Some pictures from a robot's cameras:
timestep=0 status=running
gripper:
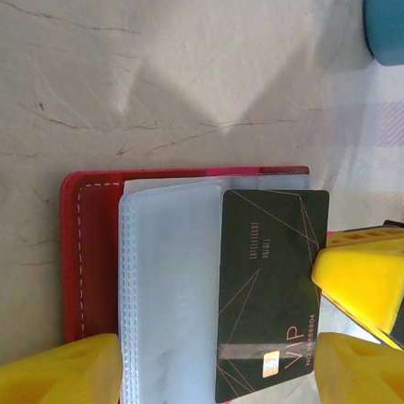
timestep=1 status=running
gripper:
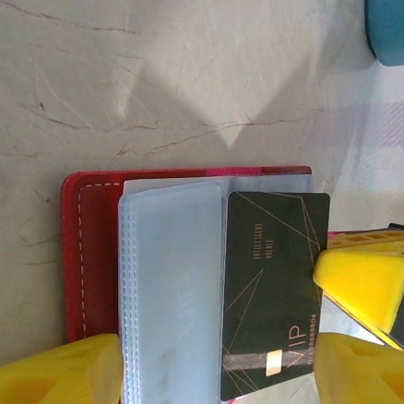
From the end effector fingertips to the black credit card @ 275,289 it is 2.6 inches.
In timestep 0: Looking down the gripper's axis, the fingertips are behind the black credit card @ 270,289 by 2.0 inches.
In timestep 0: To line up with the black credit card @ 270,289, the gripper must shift right.
